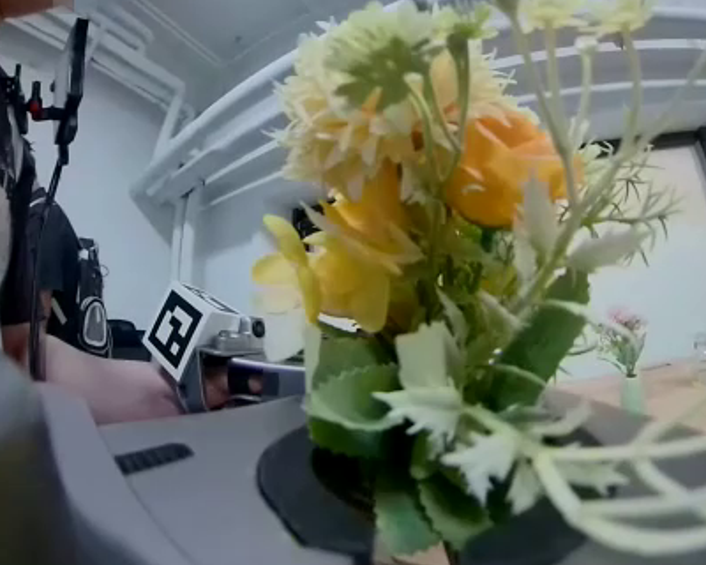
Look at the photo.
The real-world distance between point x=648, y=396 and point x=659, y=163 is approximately 1.24 m.
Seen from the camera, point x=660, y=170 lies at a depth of 0.68 m.
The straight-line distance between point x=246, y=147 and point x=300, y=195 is 0.45 m.
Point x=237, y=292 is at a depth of 1.84 m.
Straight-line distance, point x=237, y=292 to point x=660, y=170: 2.64 m.
